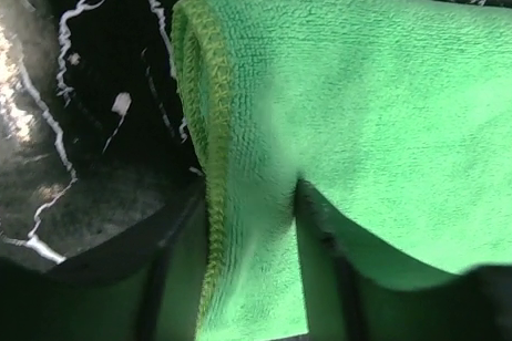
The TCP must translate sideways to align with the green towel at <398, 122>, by 5.1 cm to the right.
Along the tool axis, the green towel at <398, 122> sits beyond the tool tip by 1.8 cm.
